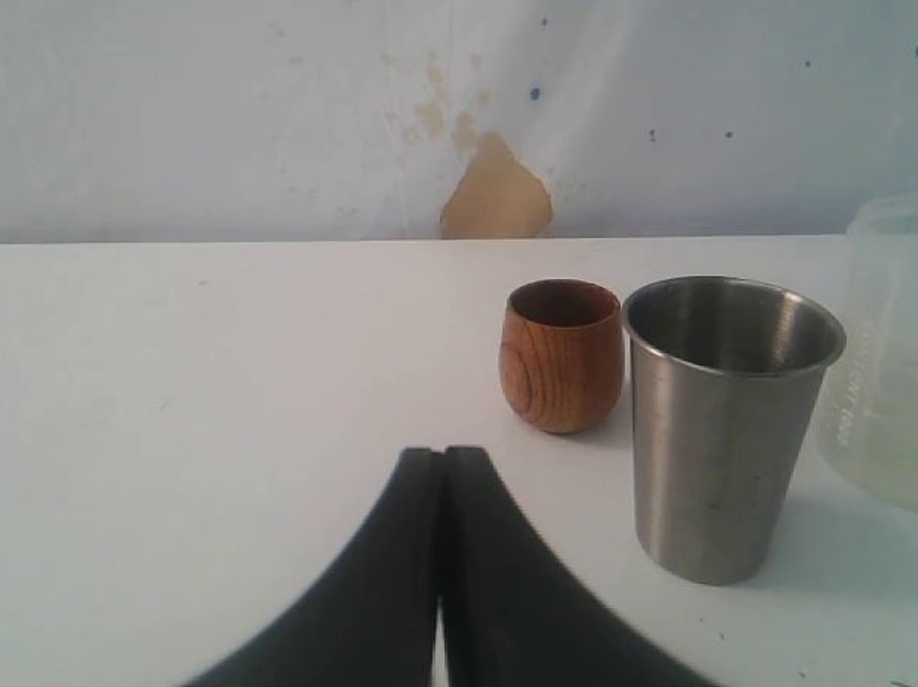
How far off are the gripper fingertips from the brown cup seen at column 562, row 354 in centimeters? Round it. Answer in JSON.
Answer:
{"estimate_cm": 29}
